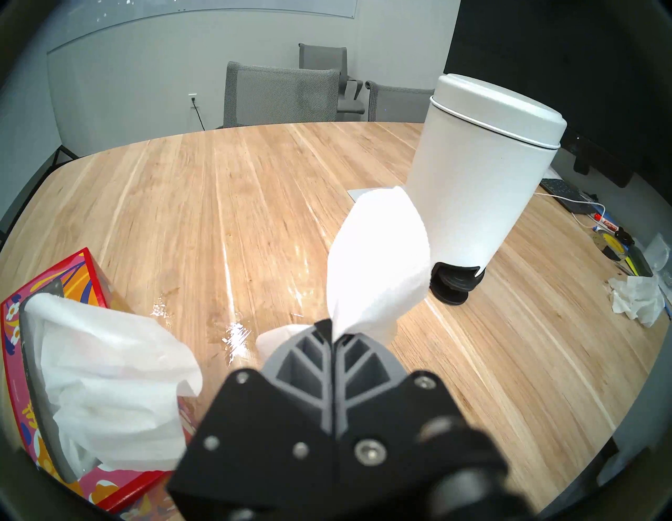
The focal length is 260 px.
<question>Estimate the distance between the camera and the tissue at [378, 262]. (in meters) Return JSON.</question>
<answer>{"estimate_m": 0.120}</answer>
<question>Less than 0.6 m between the lens and the smooth wood-grain worktop at [182, 203]? Return JSON.</question>
<answer>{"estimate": true}</answer>
<question>From where this photo was taken, how far away is the glossy wet spill at [236, 334]? (in meters) Return JSON.</question>
<answer>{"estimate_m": 0.299}</answer>
<question>In three-dimensional space, how far apart are the smooth wood-grain worktop at [182, 203] and the tissue at [378, 262]? (in meters) Return JSON.</question>
<answer>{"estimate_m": 0.486}</answer>
<question>depth of the spot at [562, 140]
(in meters) Return JSON.</question>
<answer>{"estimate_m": 0.761}</answer>
<question>distance camera the spot at [471, 39]
(in meters) Return JSON.</question>
<answer>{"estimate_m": 0.994}</answer>
<question>Using depth, how far is the glossy wet spill at [236, 334] from the spot at [363, 145]? (in meters) Return JSON.</question>
<answer>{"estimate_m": 0.699}</answer>
